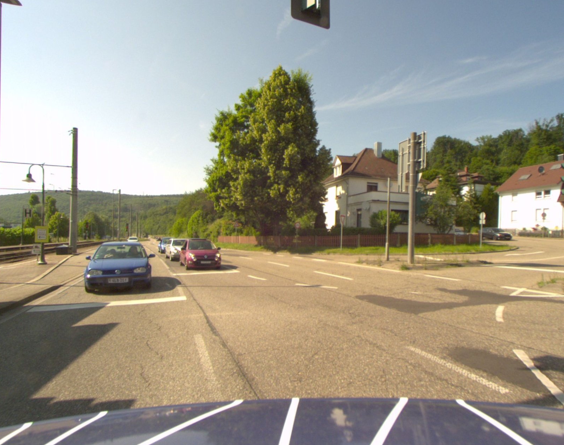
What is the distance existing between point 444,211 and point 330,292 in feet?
91.9

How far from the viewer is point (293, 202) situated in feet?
86.2

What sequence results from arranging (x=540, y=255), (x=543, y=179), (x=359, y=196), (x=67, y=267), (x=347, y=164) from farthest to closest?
(x=543, y=179) > (x=347, y=164) > (x=359, y=196) > (x=540, y=255) > (x=67, y=267)

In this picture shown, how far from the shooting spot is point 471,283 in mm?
10406

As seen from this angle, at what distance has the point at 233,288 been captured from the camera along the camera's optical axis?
10.4m

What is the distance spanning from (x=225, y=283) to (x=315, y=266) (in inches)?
264

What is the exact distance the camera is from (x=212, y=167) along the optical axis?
107 feet

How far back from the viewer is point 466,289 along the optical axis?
951 centimetres

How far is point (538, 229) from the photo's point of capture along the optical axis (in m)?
40.5

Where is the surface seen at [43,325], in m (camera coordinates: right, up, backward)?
(-4.62, -2.01, -6.36)

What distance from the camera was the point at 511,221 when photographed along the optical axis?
45.1 meters

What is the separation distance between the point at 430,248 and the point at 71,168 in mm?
30857

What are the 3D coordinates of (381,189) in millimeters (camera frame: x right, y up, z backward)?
(11438, 3722, -36185)

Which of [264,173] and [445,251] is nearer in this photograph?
[445,251]

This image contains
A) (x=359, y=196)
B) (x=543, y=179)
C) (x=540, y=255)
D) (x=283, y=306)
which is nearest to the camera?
(x=283, y=306)

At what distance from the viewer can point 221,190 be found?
97.2 ft

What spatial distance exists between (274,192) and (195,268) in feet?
43.0

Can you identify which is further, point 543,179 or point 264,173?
point 543,179

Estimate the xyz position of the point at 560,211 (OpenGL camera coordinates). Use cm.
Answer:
(3503, 130, -3881)

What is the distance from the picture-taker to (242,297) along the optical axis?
8837 mm

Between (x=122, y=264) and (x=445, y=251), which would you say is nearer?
(x=122, y=264)

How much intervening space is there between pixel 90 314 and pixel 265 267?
415 inches

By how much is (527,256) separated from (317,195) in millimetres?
16250
